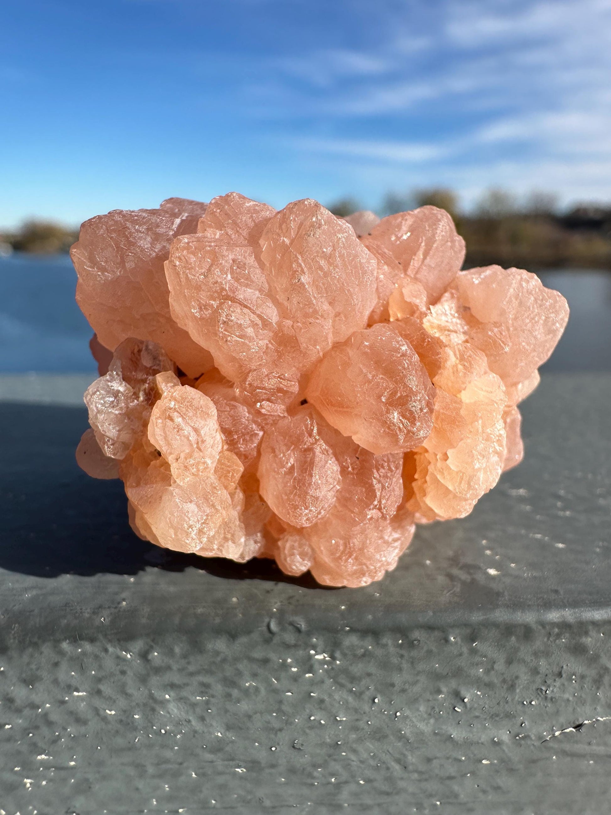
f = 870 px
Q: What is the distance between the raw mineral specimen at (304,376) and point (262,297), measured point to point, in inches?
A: about 0.5 in
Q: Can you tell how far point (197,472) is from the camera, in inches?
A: about 4.3 in
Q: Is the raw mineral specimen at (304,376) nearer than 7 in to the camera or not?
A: yes
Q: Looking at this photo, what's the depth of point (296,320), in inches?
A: about 4.3 in
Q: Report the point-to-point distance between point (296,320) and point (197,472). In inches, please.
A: about 0.9 in
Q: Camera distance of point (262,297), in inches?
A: about 4.3 in
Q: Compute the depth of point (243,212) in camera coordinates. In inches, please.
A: about 4.5 in
